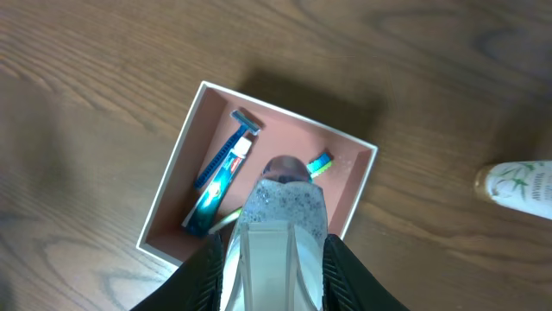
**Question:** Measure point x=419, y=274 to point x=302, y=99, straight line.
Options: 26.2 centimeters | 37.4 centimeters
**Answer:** 26.2 centimeters

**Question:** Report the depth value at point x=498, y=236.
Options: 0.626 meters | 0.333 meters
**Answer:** 0.333 meters

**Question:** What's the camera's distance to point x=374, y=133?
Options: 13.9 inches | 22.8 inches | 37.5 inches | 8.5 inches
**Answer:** 13.9 inches

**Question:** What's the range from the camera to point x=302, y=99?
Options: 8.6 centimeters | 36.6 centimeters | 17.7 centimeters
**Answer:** 36.6 centimeters

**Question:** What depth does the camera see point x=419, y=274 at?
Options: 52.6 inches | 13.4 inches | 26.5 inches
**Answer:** 13.4 inches

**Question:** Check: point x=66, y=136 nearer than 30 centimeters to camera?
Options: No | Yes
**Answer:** No

